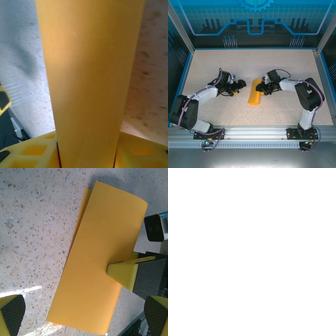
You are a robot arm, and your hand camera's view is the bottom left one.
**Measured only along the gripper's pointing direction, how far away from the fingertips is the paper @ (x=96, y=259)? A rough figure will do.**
9 cm

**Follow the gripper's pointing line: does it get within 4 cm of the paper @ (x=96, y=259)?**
yes

